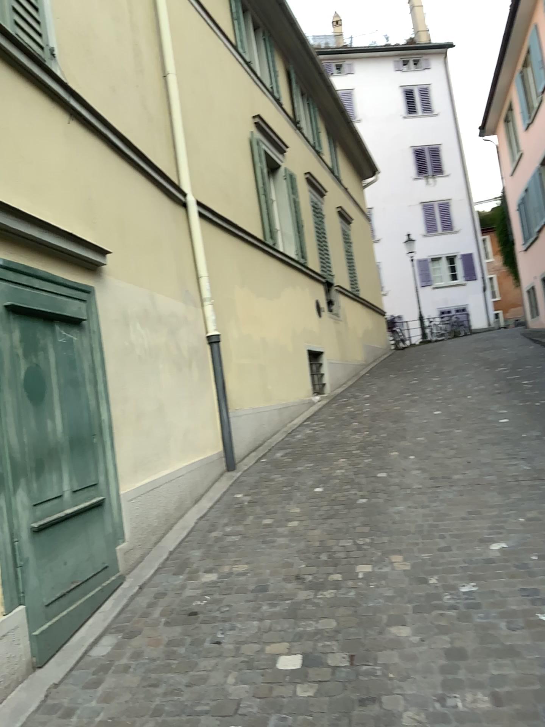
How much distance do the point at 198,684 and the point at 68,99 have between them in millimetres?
3525

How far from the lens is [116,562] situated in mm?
3682

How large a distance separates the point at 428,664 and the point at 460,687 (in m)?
0.18

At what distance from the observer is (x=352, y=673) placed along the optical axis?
2.49 m

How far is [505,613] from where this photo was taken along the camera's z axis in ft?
9.12

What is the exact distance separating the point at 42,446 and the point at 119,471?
887mm

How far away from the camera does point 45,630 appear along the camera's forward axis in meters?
2.89

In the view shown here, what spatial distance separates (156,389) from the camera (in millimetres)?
4750

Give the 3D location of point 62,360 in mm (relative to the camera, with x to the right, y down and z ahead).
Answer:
(-1184, -4, 3410)

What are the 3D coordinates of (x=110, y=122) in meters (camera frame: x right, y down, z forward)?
(-1.29, -1.89, 4.81)

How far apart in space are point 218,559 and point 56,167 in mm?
2625

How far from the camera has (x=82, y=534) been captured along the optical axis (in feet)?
11.0

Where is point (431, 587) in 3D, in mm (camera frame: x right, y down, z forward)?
(807, 1157, 3107)

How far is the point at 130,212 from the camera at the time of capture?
4770 millimetres

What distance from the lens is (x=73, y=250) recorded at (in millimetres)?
3686

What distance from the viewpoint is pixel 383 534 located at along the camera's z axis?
394 cm

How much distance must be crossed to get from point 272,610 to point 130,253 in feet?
9.30

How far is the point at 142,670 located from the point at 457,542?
1.95m

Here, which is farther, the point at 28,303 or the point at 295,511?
the point at 295,511
